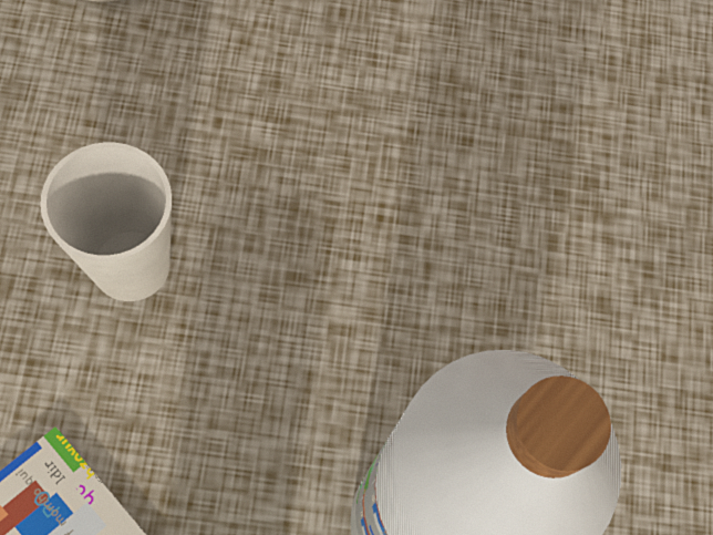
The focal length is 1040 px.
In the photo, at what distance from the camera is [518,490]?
0.346 meters

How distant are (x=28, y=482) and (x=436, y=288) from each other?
0.886 ft

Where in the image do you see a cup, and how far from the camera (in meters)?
[112, 217], 0.635 meters

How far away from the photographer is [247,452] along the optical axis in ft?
2.036

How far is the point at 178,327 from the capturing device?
642 millimetres

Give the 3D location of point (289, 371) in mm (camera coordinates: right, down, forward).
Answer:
(-41, 64, 639)

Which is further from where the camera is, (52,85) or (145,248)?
(52,85)

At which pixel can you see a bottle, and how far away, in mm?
(493, 462), 347 mm

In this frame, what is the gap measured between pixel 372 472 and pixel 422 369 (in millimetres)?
158

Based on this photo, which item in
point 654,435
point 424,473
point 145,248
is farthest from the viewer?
point 654,435

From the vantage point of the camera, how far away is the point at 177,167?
26.66 inches

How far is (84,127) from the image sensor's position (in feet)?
2.235

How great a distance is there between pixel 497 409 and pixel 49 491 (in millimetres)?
337

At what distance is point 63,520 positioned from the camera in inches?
23.18

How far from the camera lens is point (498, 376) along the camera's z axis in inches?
14.78

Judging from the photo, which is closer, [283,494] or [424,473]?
[424,473]

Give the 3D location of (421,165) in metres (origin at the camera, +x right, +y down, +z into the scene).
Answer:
(0.043, -0.068, 0.692)

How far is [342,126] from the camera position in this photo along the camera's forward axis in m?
0.696

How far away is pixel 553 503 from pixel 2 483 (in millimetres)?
363
